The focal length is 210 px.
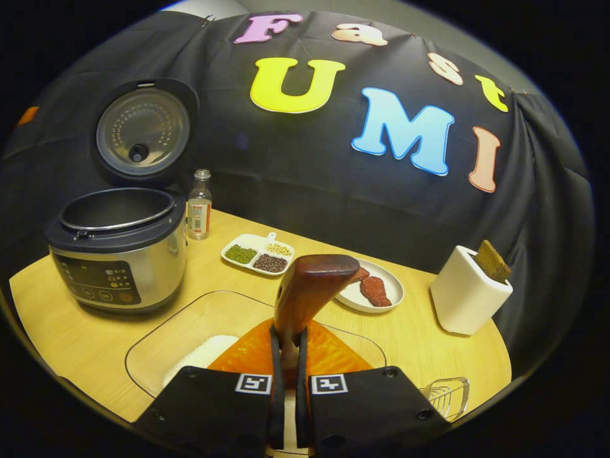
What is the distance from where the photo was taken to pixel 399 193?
0.706 meters

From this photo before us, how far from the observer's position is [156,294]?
8.86 inches

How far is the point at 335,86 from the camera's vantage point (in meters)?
0.575

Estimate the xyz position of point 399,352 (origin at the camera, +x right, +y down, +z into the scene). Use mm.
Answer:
(177, 249, 271)

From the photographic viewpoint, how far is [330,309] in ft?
1.220

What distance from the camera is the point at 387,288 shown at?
1.551ft

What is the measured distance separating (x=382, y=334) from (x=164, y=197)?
500 mm

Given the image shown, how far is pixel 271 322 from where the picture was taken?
0.121 meters

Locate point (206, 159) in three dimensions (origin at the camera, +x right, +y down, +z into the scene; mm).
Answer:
(-411, -340, 739)

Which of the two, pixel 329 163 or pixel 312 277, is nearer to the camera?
pixel 312 277

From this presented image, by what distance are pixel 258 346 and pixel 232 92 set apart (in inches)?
36.97

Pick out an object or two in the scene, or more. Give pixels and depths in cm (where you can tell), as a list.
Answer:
- clear glass tray (162, 340)
- rice cooker (118, 254): 15.8 cm
- small bottle (199, 212): 47.1 cm
- wire rack (447, 395)
- dark wooden spoon (313, 282): 7.9 cm
- white chopstick holder (469, 292)

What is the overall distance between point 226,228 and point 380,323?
1.768ft

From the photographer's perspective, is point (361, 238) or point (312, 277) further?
point (361, 238)

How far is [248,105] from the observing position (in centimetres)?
63.6

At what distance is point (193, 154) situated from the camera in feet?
2.415

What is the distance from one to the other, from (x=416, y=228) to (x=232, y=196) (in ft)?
2.545

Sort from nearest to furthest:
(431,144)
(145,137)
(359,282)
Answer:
(145,137) → (359,282) → (431,144)
